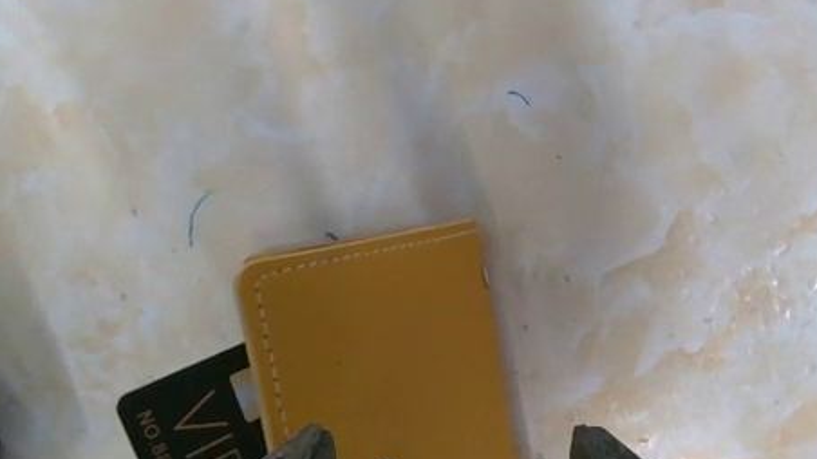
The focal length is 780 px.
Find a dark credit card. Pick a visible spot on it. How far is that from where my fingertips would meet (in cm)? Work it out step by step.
Where the fingertips would meet: at (454, 438), depth ≈ 14.9 cm
Dark credit card: at (196, 441), depth ≈ 14.9 cm
Forward = object depth − fingertip depth = 14.9 − 14.9 = 0.0 cm
Right of the fingertips ≈ -5.0 cm
Down from the fingertips ≈ 0.1 cm
Total distance = √(forward² + right² + down²) = √(0.0² + (-5.0)² + 0.1²) = 5.0 cm
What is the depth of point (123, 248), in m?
0.253
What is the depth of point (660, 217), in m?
0.202
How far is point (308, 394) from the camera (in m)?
0.155
